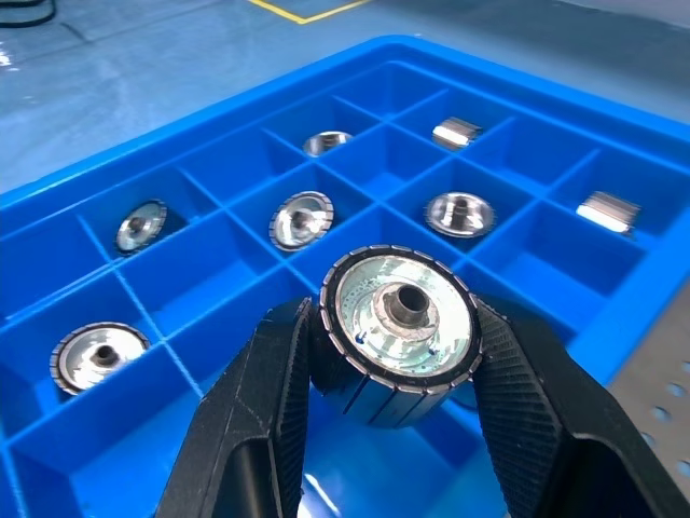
Query: What depth would a depth sensor at the camera report for the spot at pixel <177, 296>? Answer in cm.
Result: 21.7
Query: Work out how far the spot at pixel <412, 482> is from the camera's viewpoint. Answer in cm.
Result: 15.7
Query: What is the depth value of the spot at pixel <177, 79>? Answer in cm.
Result: 44.1
Query: Compare the spot at pixel <66, 91> with the spot at pixel <334, 331>: which one is closer to the camera?
Result: spot at pixel <334, 331>
Query: Determine the distance from the spot at pixel <66, 91> to the spot at pixel <177, 79>. Answer in cm.
Result: 11.6
